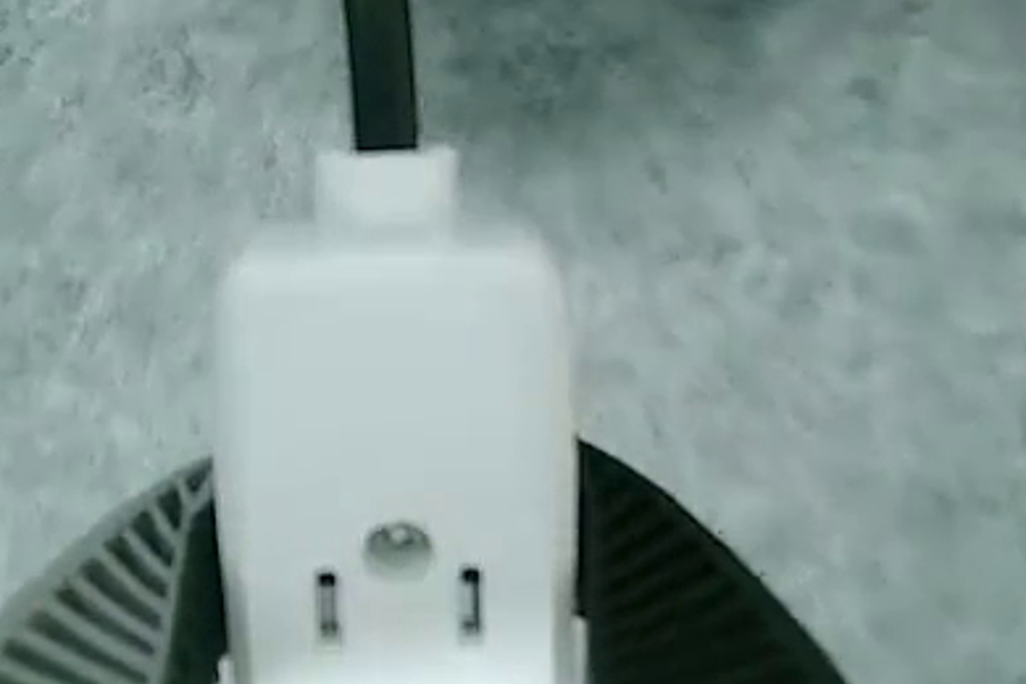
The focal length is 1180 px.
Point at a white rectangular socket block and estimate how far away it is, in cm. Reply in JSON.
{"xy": [398, 424], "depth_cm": 10.1}
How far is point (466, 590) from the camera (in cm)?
10.4
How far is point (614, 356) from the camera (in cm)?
18.2
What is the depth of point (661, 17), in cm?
16.6
